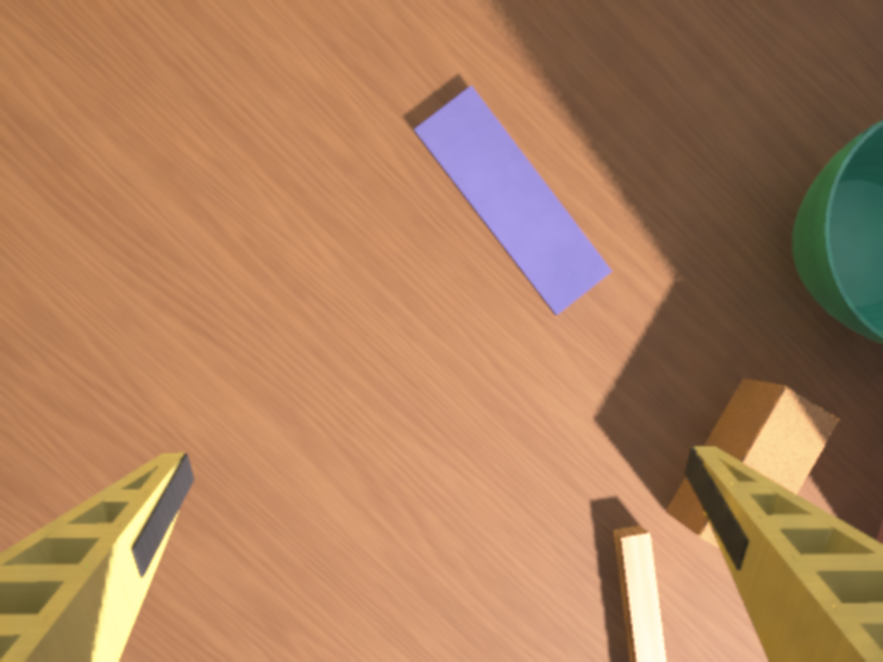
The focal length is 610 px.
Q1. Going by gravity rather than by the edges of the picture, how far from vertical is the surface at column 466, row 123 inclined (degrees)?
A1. 90 degrees.

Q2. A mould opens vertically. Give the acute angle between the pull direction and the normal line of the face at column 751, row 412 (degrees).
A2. 90 degrees.

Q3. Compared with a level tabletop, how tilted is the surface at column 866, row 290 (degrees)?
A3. 0 degrees.

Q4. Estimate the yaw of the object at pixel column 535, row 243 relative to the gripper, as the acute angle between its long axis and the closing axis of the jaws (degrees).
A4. 52 degrees.

